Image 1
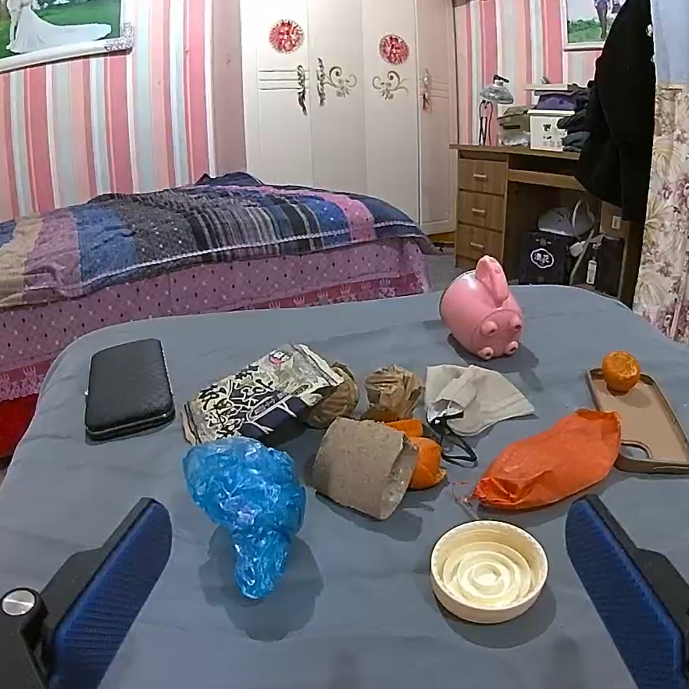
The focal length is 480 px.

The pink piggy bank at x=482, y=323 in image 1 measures 0.076 meters across.
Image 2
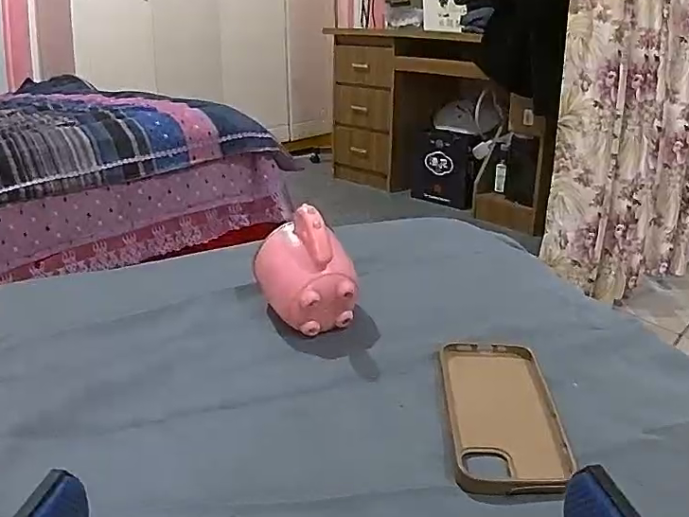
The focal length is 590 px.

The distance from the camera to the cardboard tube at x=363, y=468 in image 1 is 0.286 meters.
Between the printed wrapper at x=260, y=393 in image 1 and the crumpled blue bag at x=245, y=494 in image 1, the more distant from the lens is the printed wrapper.
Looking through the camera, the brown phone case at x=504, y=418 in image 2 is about 0.369 meters away.
